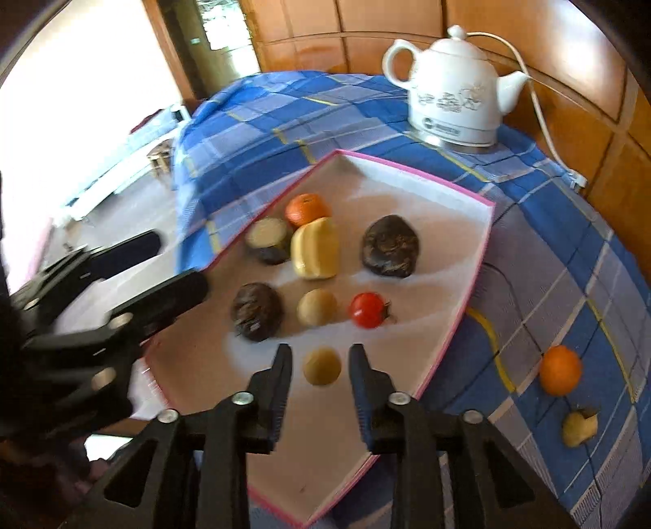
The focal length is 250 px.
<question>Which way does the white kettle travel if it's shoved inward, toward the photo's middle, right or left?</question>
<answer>left</answer>
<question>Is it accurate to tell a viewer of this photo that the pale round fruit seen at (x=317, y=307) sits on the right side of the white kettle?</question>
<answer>no</answer>
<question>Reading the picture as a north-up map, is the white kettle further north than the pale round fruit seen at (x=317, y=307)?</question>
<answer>yes</answer>
